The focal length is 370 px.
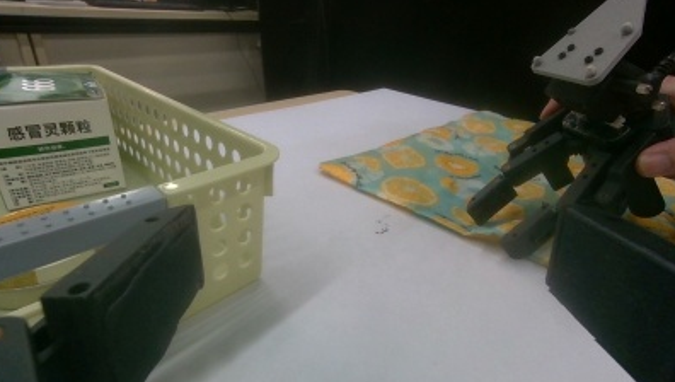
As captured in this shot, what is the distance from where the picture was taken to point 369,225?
0.28 meters

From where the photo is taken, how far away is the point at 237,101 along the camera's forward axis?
5.806 ft

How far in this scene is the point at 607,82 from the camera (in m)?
0.21

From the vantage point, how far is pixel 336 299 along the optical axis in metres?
0.21

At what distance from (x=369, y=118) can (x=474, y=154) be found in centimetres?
16.9

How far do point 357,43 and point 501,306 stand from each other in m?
1.27

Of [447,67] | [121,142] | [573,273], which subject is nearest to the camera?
[573,273]

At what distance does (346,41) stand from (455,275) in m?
1.29

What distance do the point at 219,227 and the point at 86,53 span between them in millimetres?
1402

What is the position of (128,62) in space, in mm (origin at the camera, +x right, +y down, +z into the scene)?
(-774, -477, 1359)

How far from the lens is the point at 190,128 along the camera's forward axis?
0.24m

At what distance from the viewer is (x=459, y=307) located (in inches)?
8.29

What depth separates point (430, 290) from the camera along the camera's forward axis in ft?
0.73

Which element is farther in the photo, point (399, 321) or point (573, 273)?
point (399, 321)

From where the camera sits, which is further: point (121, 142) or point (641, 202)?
point (121, 142)

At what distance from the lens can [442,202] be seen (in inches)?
12.53

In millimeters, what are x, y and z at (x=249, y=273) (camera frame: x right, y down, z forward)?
(-50, 47, 210)

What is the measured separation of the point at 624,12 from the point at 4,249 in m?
0.31

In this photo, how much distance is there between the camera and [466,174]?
37.2 centimetres

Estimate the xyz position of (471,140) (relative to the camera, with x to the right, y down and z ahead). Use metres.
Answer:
(0.168, -0.063, 0.463)

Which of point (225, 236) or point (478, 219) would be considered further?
point (478, 219)

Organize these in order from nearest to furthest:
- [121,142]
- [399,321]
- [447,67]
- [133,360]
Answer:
[133,360], [399,321], [121,142], [447,67]
